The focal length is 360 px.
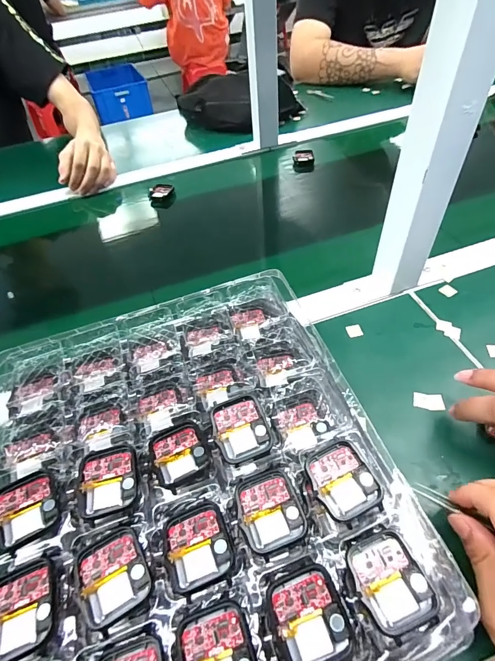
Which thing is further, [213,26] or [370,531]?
[213,26]

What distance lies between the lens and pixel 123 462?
24.4cm

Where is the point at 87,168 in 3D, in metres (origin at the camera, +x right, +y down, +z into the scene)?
(-0.282, -0.286, 0.636)

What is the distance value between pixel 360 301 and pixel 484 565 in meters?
0.27

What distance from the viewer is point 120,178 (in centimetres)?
68.6

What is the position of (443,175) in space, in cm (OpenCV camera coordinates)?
(17.9, -14.2, 32.9)

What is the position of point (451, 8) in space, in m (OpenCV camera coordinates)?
(0.142, -0.224, 0.250)

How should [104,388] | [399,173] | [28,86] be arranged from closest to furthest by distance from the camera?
[104,388] → [399,173] → [28,86]

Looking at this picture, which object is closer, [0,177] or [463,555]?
[463,555]

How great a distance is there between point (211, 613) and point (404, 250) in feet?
1.18

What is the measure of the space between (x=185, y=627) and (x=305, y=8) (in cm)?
124.6

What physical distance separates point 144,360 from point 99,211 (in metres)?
0.50

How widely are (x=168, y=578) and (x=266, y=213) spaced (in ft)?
2.43

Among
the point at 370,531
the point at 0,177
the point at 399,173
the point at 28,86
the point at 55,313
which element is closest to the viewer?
the point at 370,531

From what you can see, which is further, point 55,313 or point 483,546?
point 55,313

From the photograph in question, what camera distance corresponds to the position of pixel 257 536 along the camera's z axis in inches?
8.49

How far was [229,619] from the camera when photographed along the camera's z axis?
18.8 cm

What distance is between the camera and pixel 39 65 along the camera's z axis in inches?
32.81

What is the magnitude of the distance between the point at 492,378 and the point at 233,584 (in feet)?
0.83

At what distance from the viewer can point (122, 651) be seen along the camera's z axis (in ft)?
0.62

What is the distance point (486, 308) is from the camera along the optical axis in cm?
41.3

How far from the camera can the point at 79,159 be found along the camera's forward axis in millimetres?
636

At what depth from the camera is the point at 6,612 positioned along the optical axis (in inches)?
7.84
